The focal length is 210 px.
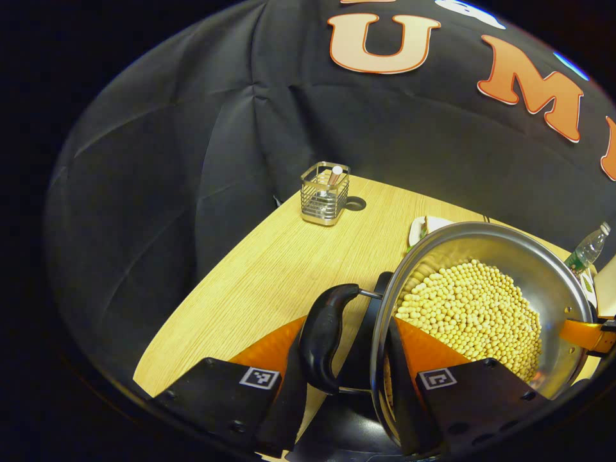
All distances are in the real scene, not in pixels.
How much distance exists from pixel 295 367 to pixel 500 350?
221 millimetres

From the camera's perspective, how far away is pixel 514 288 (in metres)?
0.150

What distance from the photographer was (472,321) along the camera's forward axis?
0.143 metres

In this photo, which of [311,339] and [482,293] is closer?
[311,339]

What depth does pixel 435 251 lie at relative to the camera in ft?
0.555

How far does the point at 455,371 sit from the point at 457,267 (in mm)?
173

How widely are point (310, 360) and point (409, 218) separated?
19.56 inches

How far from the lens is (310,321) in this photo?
124 mm

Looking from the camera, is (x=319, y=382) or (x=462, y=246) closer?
(x=319, y=382)

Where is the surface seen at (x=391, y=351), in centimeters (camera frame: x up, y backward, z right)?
(-7.8, -9.1, 4.4)

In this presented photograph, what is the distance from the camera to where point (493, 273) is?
17.1 centimetres

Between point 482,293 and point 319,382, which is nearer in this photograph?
point 319,382

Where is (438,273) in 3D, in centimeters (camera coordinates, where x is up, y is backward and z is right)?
(-5.3, -18.3, 13.8)

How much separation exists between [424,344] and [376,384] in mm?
40

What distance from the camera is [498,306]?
0.144m

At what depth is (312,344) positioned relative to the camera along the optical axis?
4.21 inches

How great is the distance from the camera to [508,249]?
157 millimetres

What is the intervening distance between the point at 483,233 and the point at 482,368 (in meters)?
0.179

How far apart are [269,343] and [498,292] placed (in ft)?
0.837

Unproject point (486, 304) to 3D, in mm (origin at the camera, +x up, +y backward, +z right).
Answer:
(-96, -151, 194)

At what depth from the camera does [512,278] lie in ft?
0.529
